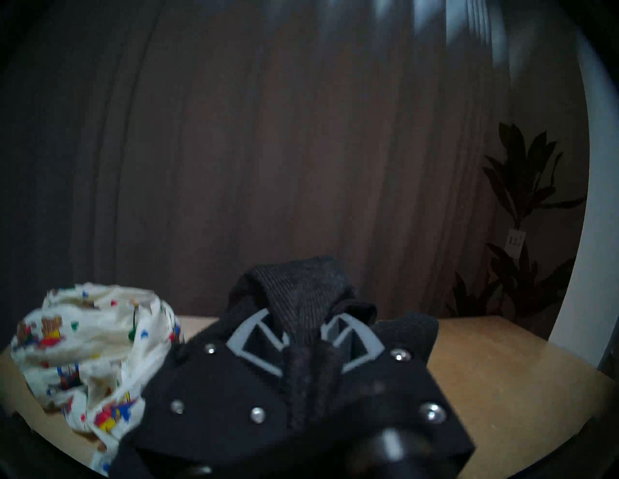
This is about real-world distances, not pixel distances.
A straight line from the spot at 535,300 to the spot at 316,105 would be 1257 millimetres long.
Between the spot at 431,40 and the spot at 158,104, the one lying at greater depth is the spot at 431,40.
Compared with the spot at 481,411, the spot at 309,103 is farther from the lens by 610 millimetres.
